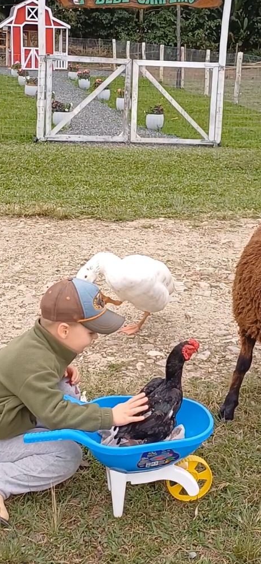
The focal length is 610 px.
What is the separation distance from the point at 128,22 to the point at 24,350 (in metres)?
30.1

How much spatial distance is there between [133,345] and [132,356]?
0.56 ft

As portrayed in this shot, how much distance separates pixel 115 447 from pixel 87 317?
476mm

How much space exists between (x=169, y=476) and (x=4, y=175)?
6.03m

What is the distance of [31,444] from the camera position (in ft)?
7.70

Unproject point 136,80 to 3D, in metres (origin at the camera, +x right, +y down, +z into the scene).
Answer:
(0.10, -3.48, 10.33)

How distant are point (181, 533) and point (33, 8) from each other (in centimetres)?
2731

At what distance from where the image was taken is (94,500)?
2442 millimetres

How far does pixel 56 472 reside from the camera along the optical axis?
7.75 ft

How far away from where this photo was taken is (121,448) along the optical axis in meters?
2.19

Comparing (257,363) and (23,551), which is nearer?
(23,551)

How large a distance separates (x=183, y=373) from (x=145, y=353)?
0.29 m

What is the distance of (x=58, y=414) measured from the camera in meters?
2.14

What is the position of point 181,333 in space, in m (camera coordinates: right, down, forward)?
(0.33, 0.33, 3.98)

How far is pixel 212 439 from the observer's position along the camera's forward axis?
2.83 m

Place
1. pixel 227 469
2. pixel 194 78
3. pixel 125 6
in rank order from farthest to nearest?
1. pixel 194 78
2. pixel 125 6
3. pixel 227 469

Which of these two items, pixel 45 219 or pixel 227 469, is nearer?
pixel 227 469

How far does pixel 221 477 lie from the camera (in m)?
2.56

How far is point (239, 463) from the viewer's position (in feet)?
8.70

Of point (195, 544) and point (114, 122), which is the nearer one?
point (195, 544)

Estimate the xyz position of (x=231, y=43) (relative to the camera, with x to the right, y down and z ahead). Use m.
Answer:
(5.10, -12.04, 30.02)

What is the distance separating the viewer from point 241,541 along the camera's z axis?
2.23 metres

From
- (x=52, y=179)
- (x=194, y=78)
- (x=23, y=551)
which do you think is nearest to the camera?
(x=23, y=551)
